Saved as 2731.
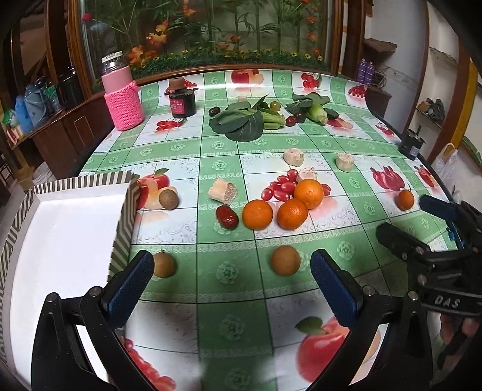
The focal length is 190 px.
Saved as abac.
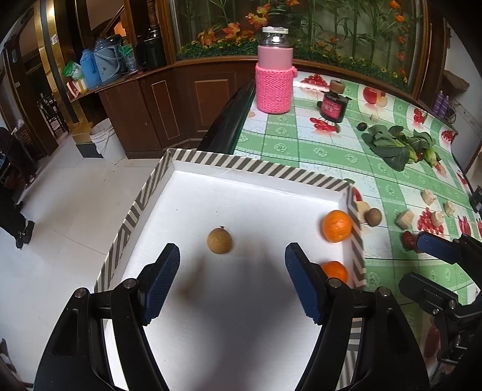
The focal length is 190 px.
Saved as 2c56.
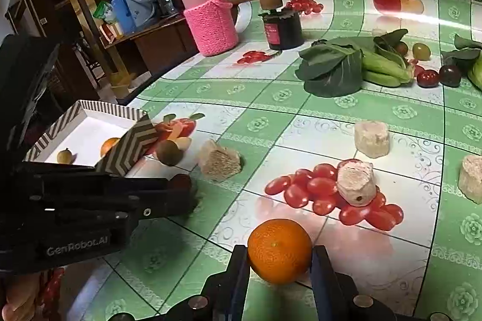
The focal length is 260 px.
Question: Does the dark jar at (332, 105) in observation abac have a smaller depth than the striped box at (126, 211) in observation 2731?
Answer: No.

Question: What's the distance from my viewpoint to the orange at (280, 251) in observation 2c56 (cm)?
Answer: 10.6 centimetres.

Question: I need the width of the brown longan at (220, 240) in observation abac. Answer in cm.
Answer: 2.3 centimetres.

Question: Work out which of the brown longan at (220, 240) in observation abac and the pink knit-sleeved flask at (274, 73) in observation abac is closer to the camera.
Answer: The brown longan.

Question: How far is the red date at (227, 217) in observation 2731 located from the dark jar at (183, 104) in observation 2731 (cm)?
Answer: 29.1 centimetres.

